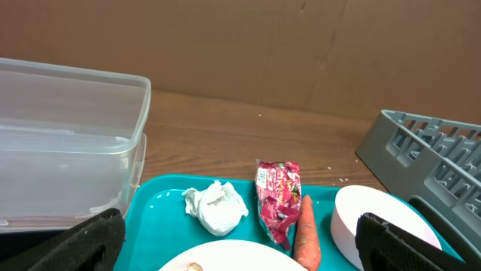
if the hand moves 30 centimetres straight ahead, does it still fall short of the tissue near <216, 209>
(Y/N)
N
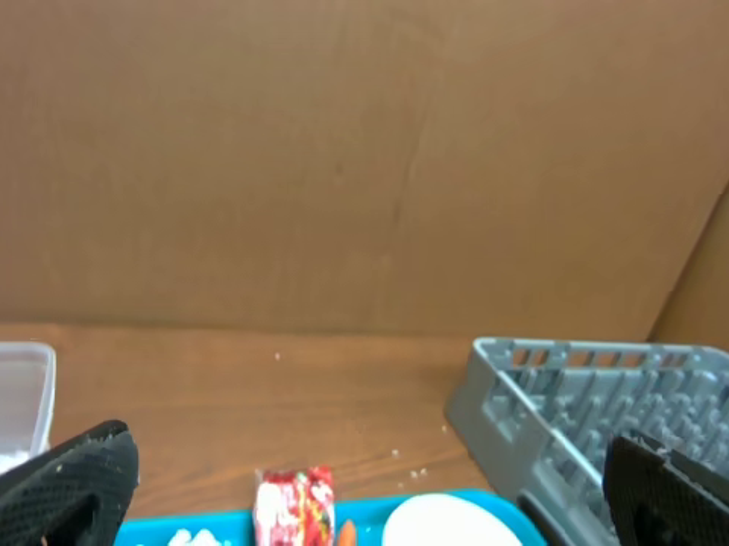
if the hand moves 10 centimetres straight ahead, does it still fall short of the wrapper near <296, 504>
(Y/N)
Y
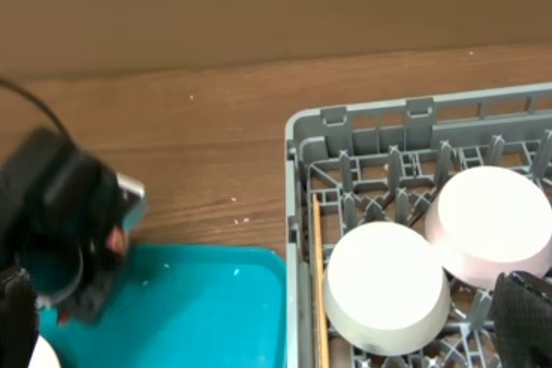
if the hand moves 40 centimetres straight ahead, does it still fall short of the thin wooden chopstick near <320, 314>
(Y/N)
N
